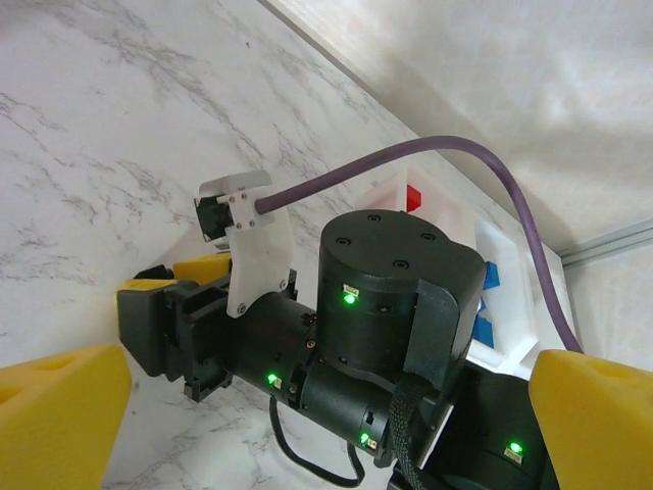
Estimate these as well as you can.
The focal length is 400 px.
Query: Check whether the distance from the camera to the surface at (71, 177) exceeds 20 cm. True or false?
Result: True.
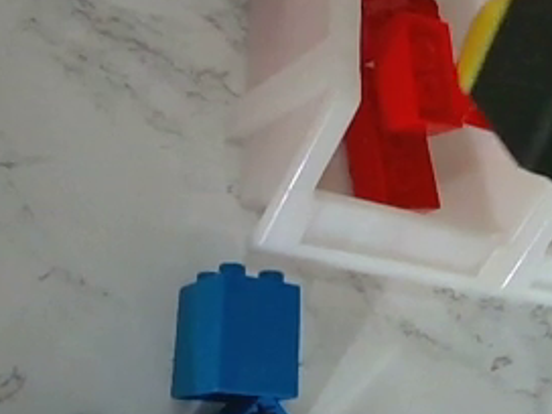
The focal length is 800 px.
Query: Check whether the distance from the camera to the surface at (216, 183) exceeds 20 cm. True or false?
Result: True.
